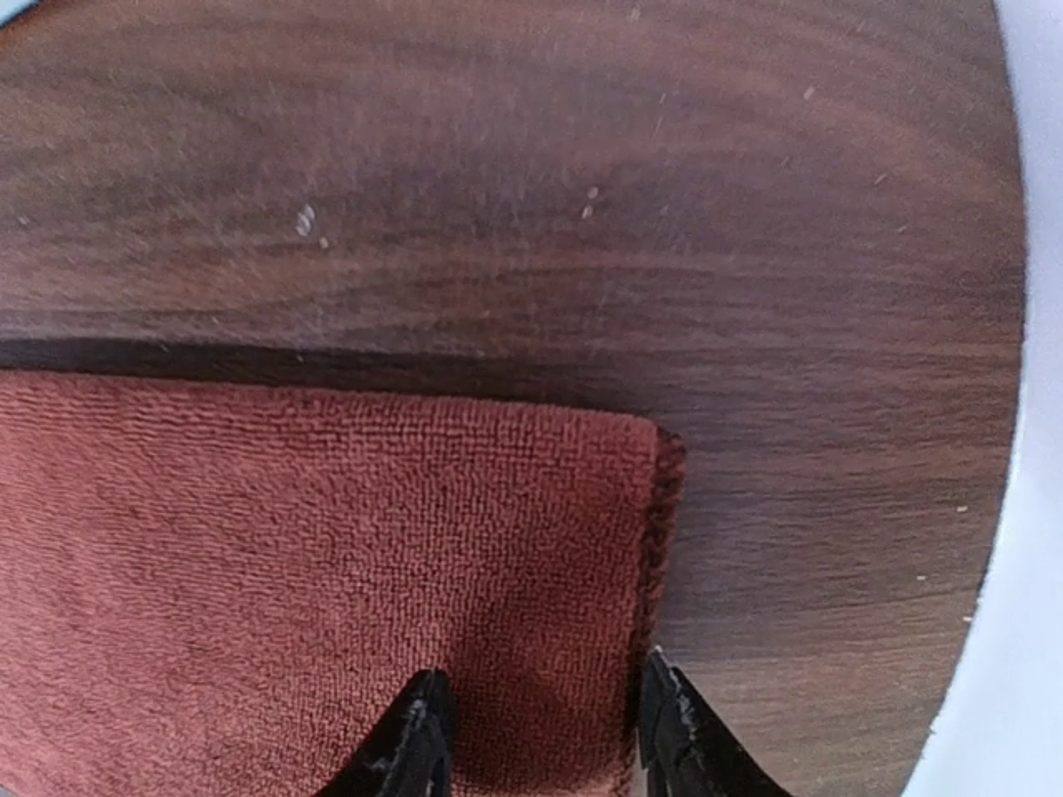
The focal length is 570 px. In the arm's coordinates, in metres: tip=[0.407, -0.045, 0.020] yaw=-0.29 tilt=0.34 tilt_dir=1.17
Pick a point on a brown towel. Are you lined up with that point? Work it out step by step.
Brown towel: pixel (235, 563)
Going straight down, the gripper lands at: (547, 686)
Error right in the image ≈ -0.059 m
Error up in the image ≈ 0.023 m
Image right, in the arm's axes = (cos(yaw), sin(yaw)) = (cos(-0.29), sin(-0.29)) = (0.958, -0.286)
Image up, in the arm's axes = (-sin(yaw), cos(yaw)) = (0.286, 0.958)
Move = error right * image right + error up * image up = -0.059 * (0.958, -0.286) + 0.023 * (0.286, 0.958) = (-0.050, 0.039) m
Goal = tip + move = (0.407, -0.045) + (-0.050, 0.039) = (0.357, -0.006) m
Distance to move = sqrt((-0.050)^2 + 0.039^2) = 0.063 m
Lined up (within 0.02 m)? 0.063 >= 0.02, so no
